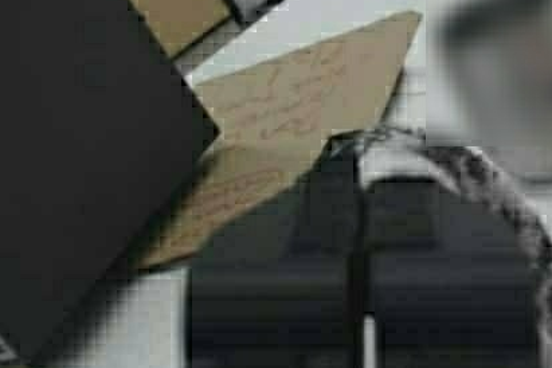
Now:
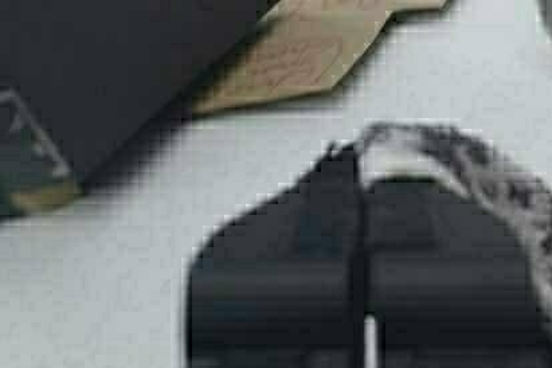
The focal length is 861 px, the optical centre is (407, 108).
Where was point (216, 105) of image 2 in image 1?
[163, 257]
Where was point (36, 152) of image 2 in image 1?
out of view
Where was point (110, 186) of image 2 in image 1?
[61, 357]
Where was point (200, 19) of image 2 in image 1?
[136, 171]
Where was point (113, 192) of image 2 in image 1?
[64, 364]
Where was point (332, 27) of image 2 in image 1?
[270, 160]
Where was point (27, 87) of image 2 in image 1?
out of view
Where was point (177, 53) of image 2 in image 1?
[116, 209]
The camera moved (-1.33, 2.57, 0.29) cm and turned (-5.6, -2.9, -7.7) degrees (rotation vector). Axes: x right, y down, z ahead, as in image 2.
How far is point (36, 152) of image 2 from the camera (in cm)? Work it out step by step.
In image 1: out of view, so can't triangulate
Estimated depth ≈ 52.5 cm
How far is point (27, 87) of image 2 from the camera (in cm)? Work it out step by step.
In image 1: out of view, so can't triangulate
Estimated depth ≈ 51.0 cm
